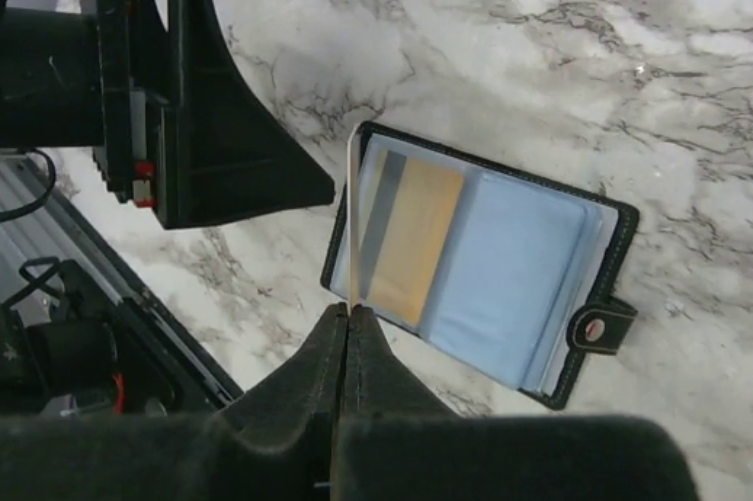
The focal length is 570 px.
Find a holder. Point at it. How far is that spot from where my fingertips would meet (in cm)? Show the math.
Where the fingertips would meet: at (354, 318), depth ≈ 14.9 cm
Holder: at (516, 278), depth ≈ 27.5 cm
Forward = object depth - fingertip depth = 27.5 - 14.9 = 12.6 cm
Right of the fingertips ≈ 7.3 cm
Down from the fingertips ≈ -0.3 cm
Straight-line distance = sqrt(forward^2 + right^2 + down^2) = sqrt(12.6^2 + 7.3^2 + (-0.3)^2) = 14.6 cm
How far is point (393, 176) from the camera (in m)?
0.31
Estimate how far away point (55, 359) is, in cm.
44.4
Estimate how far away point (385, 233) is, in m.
0.32
